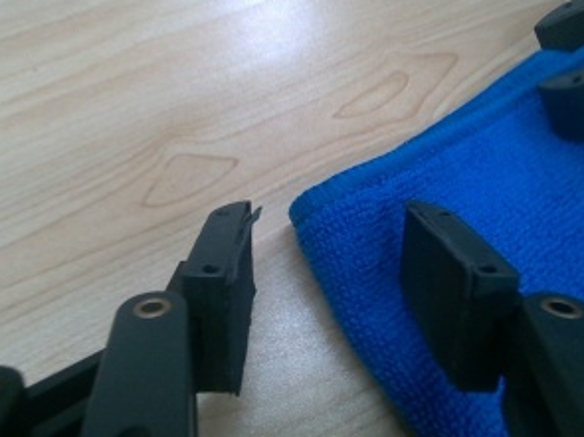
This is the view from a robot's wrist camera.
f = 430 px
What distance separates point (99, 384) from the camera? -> 51 millimeters
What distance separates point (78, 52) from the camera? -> 150 millimeters
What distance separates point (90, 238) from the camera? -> 117 millimeters
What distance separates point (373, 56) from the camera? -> 163 millimeters
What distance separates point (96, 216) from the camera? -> 120 millimeters
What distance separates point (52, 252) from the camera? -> 114 millimeters
